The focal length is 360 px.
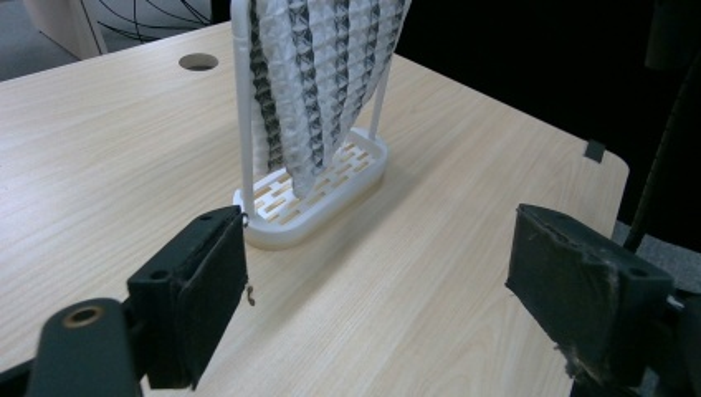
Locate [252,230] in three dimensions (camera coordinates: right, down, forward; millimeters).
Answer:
(-74, 24, 271)

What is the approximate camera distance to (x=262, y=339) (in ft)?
0.772

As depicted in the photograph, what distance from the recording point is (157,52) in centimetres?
47.3

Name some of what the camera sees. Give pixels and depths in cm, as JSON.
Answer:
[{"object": "cloth", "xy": [318, 75], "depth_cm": 20.3}]

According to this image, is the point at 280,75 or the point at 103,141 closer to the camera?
the point at 280,75

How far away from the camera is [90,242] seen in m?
0.266

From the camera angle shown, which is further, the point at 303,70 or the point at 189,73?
the point at 189,73

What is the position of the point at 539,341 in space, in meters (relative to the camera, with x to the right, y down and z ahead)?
(0.140, 0.105, 0.263)

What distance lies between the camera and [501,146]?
1.412ft

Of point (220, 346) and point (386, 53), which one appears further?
point (386, 53)

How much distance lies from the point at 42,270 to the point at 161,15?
2.088 meters

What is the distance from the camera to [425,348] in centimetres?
24.7

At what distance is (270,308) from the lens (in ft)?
0.823

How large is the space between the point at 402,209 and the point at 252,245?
13.9 cm

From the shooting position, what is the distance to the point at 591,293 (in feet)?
0.224

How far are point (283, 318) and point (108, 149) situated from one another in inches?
9.44

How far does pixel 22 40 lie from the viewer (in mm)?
1565

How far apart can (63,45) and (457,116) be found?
1.867 meters
